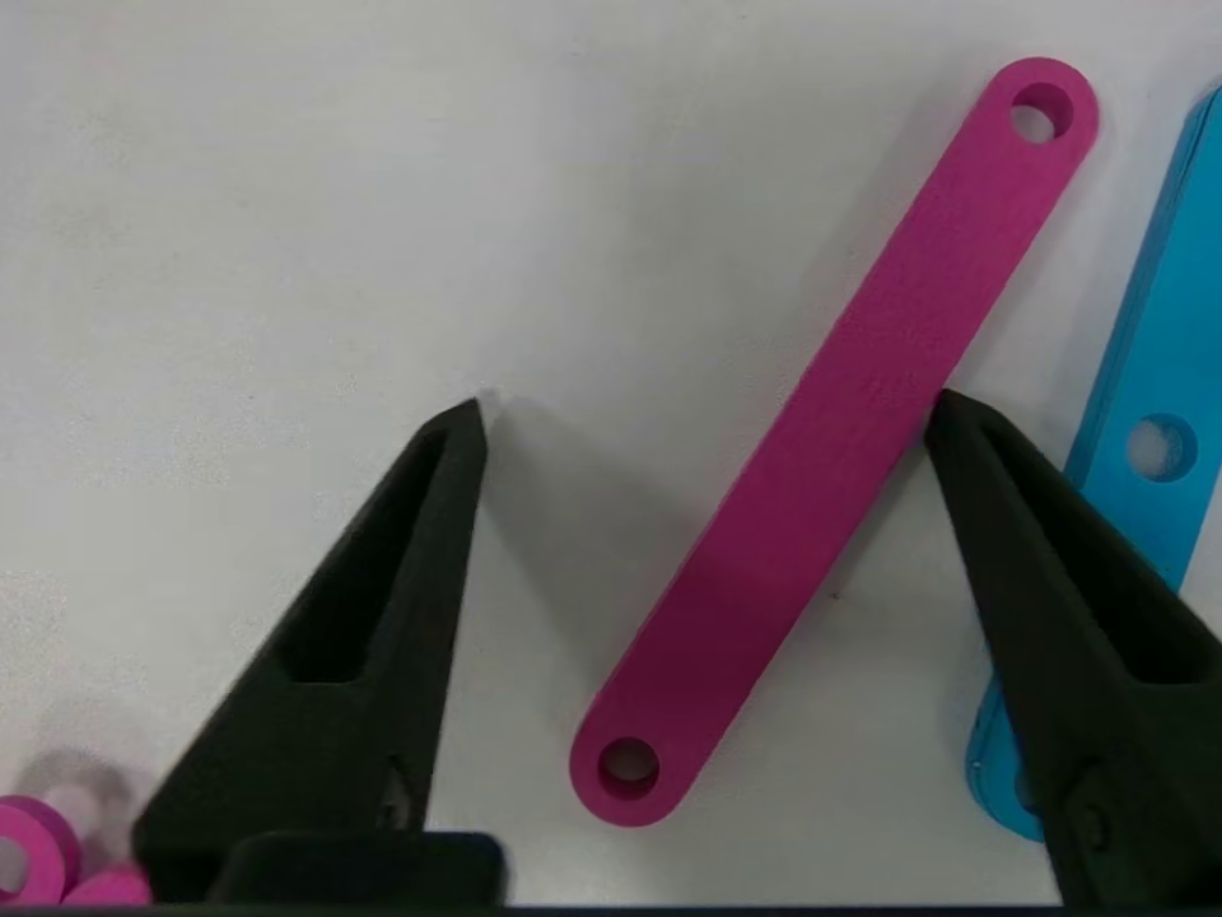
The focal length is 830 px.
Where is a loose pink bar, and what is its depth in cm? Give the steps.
Location: (834, 441)
Edges: (598, 815), (1073, 70)
Span in the image = √((1073 − 598)² + (815 − 70)²) = 884 px
True span ≈ 12.8 cm
Depth = focal length × true span / span in the image = 830 × 12.8 / 884 = 12.0 cm
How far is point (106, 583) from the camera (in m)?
0.129
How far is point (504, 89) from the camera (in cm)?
12.9
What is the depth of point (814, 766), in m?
0.124
